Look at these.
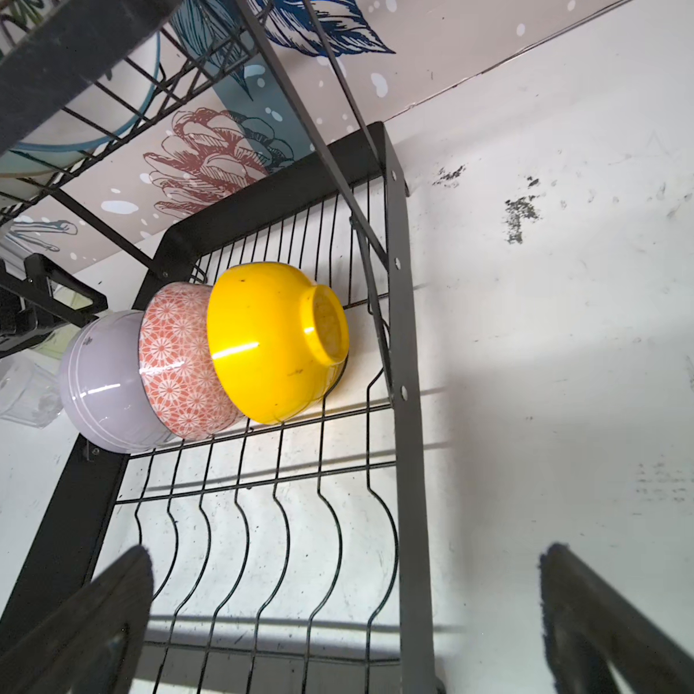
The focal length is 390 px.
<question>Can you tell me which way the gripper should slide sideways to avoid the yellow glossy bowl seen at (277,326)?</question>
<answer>Right.</answer>
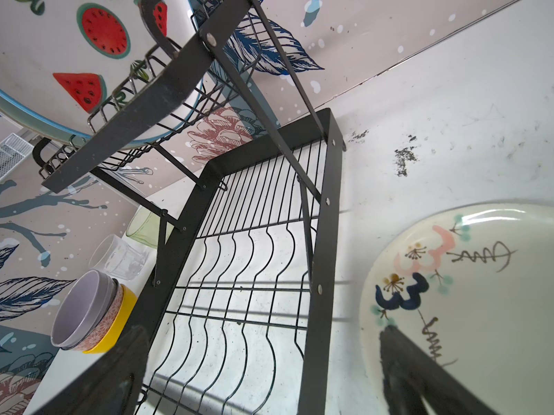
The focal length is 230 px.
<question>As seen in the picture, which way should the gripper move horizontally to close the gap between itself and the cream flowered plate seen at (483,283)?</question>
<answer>Right.</answer>
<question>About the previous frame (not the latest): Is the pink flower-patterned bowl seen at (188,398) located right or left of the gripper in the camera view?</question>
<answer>Left.</answer>
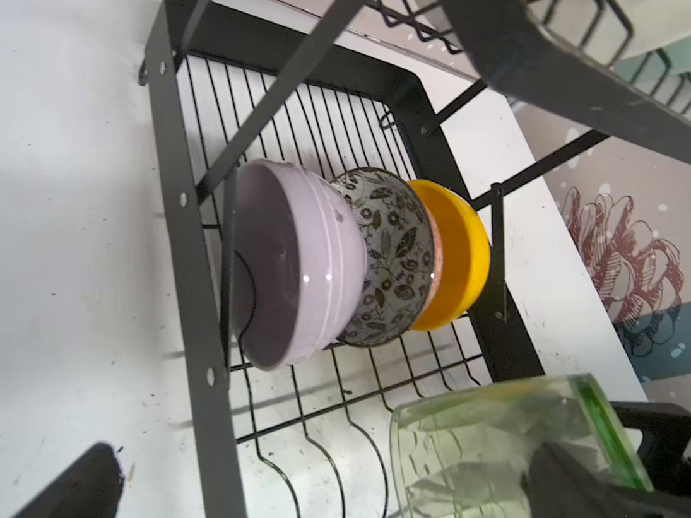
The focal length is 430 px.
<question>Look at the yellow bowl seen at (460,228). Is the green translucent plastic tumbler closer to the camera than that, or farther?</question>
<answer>Closer.</answer>
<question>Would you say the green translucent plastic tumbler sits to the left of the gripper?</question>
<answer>No.</answer>
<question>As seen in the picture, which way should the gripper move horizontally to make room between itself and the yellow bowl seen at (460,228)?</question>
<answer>Left.</answer>
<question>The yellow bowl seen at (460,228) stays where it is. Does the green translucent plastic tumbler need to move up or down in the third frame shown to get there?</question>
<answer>Up.</answer>
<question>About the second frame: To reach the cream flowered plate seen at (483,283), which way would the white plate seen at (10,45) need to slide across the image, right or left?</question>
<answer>Right.</answer>
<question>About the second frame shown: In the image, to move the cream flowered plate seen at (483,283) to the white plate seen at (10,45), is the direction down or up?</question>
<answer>Up.</answer>
